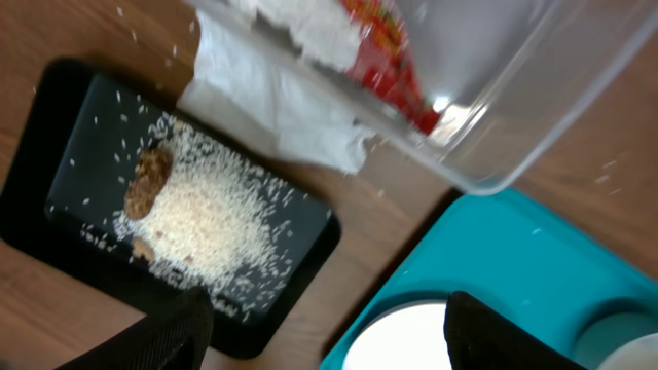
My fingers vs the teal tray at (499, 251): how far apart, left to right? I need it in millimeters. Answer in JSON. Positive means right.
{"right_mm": 168}

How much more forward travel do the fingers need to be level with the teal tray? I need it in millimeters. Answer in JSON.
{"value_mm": 198}

